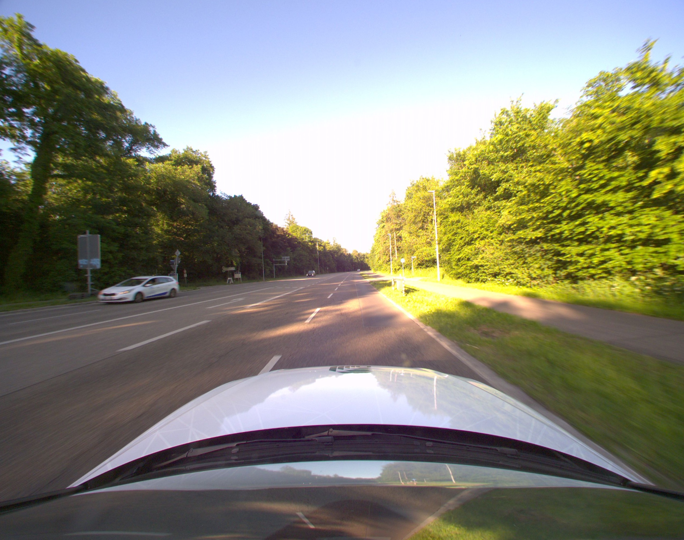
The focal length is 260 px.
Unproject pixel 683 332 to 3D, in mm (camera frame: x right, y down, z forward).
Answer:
(6859, 1287, 5208)

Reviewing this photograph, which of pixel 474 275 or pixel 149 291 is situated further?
pixel 474 275

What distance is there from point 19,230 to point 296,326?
24589mm

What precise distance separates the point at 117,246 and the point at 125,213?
12.8 feet

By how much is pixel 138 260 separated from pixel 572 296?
3022 centimetres

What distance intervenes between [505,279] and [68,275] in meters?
29.5

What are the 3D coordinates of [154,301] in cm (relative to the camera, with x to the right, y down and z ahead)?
(-1133, 193, 1508)

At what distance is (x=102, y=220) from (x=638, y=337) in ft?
96.6

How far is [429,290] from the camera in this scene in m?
16.5

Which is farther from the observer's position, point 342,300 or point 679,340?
point 342,300

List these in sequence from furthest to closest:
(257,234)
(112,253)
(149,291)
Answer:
(257,234) > (112,253) > (149,291)

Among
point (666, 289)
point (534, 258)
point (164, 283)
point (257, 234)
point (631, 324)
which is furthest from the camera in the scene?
point (257, 234)

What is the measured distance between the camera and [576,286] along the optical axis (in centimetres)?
1008

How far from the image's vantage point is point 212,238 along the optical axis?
37.5 m

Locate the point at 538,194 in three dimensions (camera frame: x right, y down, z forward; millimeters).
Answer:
(8293, -3130, 11036)

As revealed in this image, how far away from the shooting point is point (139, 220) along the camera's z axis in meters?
23.0

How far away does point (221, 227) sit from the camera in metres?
44.4

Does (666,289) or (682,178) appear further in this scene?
(682,178)

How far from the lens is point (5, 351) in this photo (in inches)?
210

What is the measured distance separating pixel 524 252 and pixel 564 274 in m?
2.04

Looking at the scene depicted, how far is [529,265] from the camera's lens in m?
12.7

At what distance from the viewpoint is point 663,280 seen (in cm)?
765

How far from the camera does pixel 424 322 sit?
7.58m
